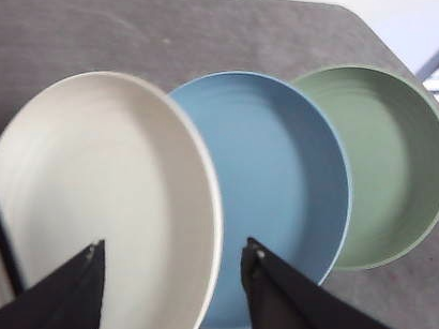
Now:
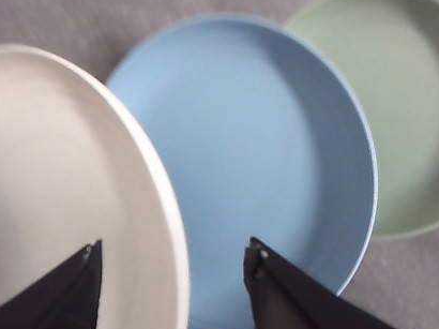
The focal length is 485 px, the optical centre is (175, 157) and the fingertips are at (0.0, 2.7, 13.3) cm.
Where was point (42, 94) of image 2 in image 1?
[108, 112]
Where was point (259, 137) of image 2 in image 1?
[261, 167]
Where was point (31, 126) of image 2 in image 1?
[95, 138]
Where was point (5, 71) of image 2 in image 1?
[80, 92]
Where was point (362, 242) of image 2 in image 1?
[335, 252]
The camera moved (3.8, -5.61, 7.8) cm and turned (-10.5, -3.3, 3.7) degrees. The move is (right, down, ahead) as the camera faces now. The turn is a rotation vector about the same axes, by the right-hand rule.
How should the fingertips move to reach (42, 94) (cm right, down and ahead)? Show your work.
In image 1: (108, 112)
Lens distortion: small
Without the rotation = (108, 112) rotated by (10.5, 3.3, -3.7) degrees = (129, 24)
Disparity in x = 129 - 42 = 87 px
Pixels from centre = 129 - 175 = -46 px
Depth = (focal length × move right - pixels from centre × move ahead) / disparity = (485 × 3.8 - (-46) × 7.8) / 87 = (1843 - (-358.8)) / 87 = 2201.8 / 87 = 25.3 cm
Right of the camera = (x - centre x) × depth / focal length = (42 - 175) × 25.3 / 485 = -6.9 cm
Down from the camera = (y - centre y) × depth / focal length = (94 - 157) × 25.3 / 485 = -3.3 cm
Offset = (right, down, depth) - fingertips = (-6.9, -3.3, 25.3) - (0.0, 2.7, 13.3) = (-6.9, -6.0, 12.0) cm
Is that point where the fingertips would close? no
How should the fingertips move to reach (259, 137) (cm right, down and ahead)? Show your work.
In image 1: (261, 167)
Lens distortion: small
Without the rotation = (261, 167) rotated by (10.5, 3.3, -3.7) degrees = (289, 70)
Disparity in y = 70 - 137 = -67 px
Pixels from centre = 70 - 157 = -87 px
Depth = (focal length × move down - pixels from centre × move ahead) / disparity = (485 × (-5.61) - (-87) × 7.8) / (-67) = (-2720.85 - (-678.6)) / (-67) = -2042.25 / (-67) = 30.5 cm
Right of the camera = (x - centre x) × depth / focal length = (259 - 175) × 30.5 / 485 = 5.3 cm
Down from the camera = (y - centre y) × depth / focal length = (137 - 157) × 30.5 / 485 = -1.3 cm
Offset = (right, down, depth) - fingertips = (5.3, -1.3, 30.5) - (0.0, 2.7, 13.3) = (5.3, -4.0, 17.2) cm
Is that point where the fingertips would close? no
